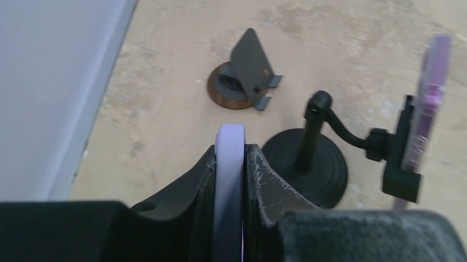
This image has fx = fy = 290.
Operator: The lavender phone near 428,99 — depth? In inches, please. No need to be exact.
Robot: Looking through the camera, the lavender phone near 428,99 is about 6 inches away.
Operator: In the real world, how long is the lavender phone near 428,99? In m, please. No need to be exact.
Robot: Lengthwise, the lavender phone near 428,99 comes in at around 0.09 metres.
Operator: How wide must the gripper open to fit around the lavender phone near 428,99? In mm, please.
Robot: In reality, the lavender phone near 428,99 is 15 millimetres wide.
